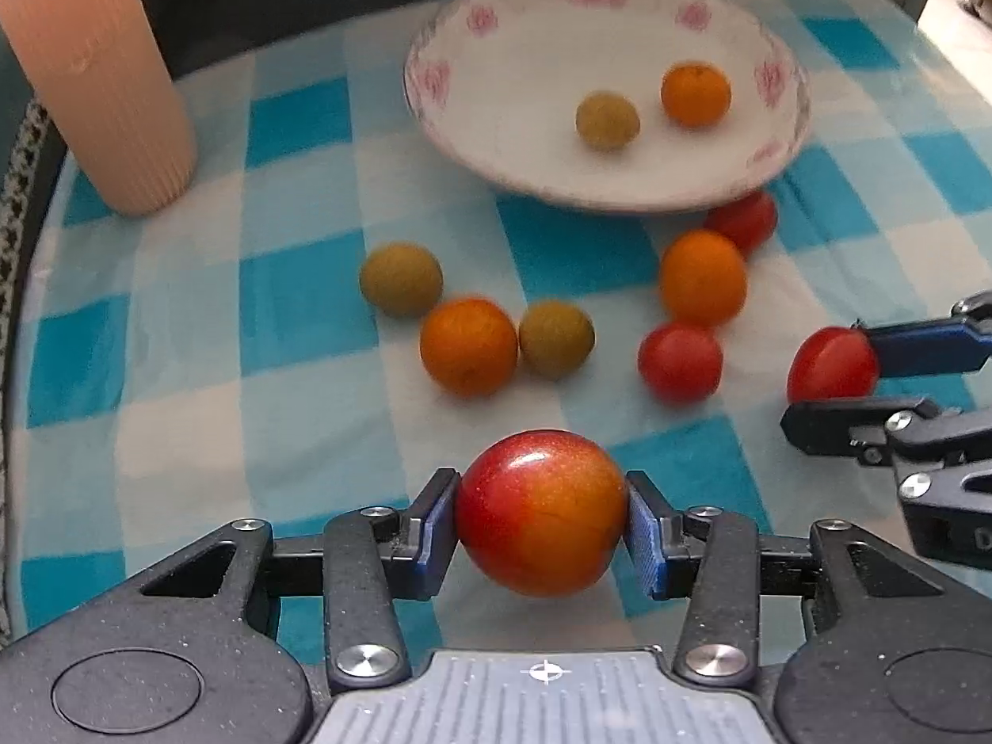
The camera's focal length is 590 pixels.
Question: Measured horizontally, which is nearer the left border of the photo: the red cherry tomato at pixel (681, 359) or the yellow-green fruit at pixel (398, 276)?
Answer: the yellow-green fruit

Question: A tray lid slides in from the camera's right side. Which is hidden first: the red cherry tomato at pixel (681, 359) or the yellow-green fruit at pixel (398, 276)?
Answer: the red cherry tomato

